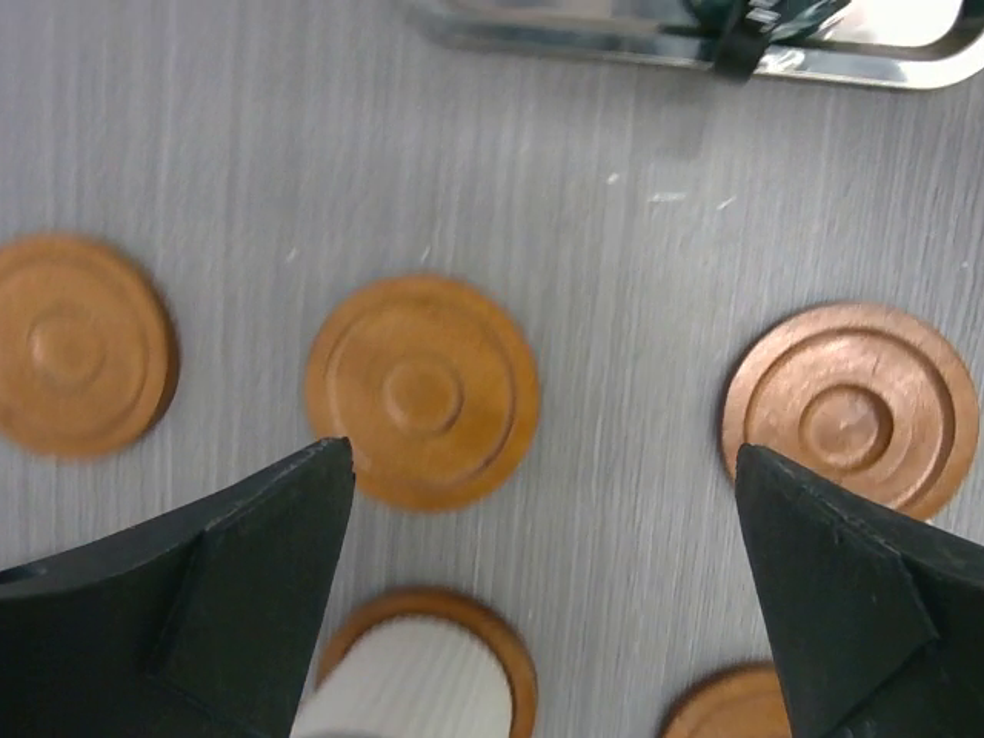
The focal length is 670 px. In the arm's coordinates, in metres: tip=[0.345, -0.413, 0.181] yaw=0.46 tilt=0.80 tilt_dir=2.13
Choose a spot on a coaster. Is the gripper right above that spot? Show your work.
Coaster: at (62, 334)
Spot straight below the gripper: (583, 386)
Gap right in the image ≈ -0.249 m
Gap up in the image ≈ 0.025 m
Image right, in the arm's axes = (cos(yaw), sin(yaw)) = (cos(0.46), sin(0.46)) = (0.896, 0.444)
Image up, in the arm's axes = (-sin(yaw), cos(yaw)) = (-0.444, 0.896)
Move = gap right × image right + gap up × image up = -0.249 × (0.896, 0.444) + 0.025 × (-0.444, 0.896) = (-0.234, -0.088) m
New position = tip + move = (0.345, -0.413) + (-0.234, -0.088) = (0.111, -0.501) m
Length of the move = √((-0.234)² + (-0.088)²) = 0.250 m
Lined up (within 0.02 m)? 0.250 ≥ 0.02, so no
